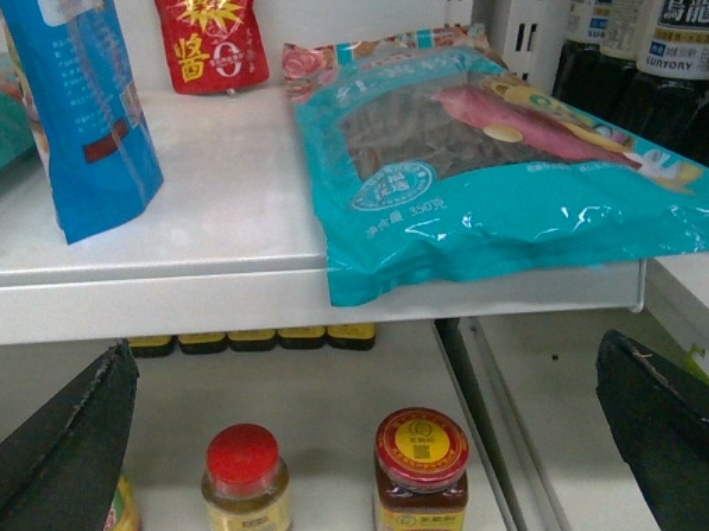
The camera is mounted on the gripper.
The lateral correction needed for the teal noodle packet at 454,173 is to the right.
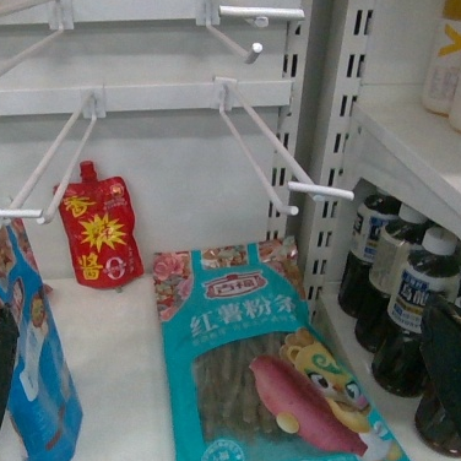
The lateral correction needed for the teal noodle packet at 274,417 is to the right.
